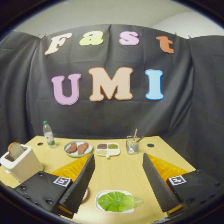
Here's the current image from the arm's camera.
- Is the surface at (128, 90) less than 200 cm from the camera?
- yes
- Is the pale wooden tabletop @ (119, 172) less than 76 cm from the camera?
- yes
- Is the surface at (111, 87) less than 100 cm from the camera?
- yes
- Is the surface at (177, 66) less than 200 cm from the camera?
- yes
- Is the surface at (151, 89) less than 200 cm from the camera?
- yes
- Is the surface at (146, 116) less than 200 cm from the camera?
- yes
